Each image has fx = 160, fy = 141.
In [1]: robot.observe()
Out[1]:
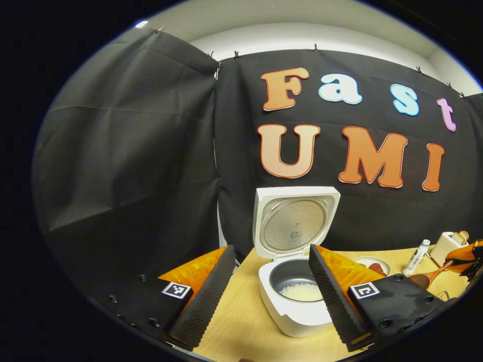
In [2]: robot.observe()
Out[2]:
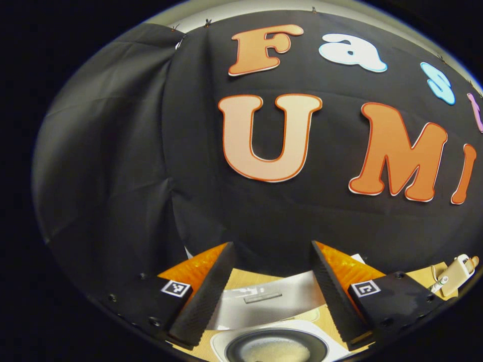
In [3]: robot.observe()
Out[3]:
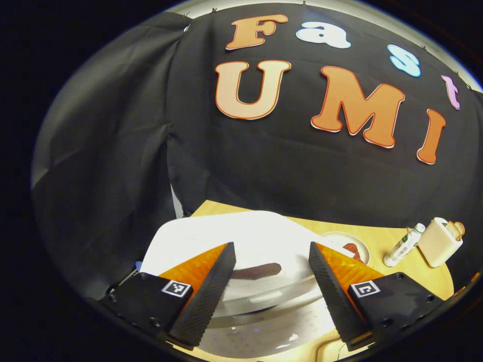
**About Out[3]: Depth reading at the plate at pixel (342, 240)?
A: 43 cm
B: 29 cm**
A

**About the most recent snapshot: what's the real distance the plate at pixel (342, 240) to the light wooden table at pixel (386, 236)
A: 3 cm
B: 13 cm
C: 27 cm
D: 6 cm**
C

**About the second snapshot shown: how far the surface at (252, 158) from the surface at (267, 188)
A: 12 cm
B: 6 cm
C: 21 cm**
A

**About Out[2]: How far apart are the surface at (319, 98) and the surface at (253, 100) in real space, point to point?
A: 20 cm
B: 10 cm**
A

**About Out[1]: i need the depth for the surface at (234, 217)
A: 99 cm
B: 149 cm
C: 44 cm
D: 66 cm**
A

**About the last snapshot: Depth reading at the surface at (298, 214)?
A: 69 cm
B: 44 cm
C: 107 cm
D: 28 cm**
A

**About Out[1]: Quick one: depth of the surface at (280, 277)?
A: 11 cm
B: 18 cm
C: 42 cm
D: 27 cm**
C

